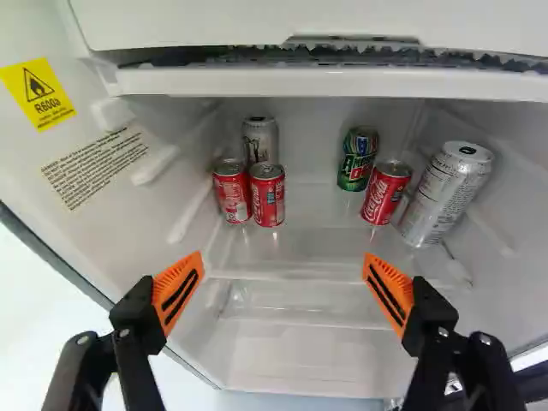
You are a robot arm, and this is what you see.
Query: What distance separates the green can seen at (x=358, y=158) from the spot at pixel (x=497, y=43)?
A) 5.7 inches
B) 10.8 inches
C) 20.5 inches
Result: B
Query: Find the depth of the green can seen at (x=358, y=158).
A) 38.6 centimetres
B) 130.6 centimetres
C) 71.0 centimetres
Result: A
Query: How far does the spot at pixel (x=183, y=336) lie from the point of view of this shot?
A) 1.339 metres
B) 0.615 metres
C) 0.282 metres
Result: C
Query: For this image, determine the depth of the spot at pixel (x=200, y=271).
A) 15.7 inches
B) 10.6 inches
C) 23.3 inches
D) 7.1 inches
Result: D
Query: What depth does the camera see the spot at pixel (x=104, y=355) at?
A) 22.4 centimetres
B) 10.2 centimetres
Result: B
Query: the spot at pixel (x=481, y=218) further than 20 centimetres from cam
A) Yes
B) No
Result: A
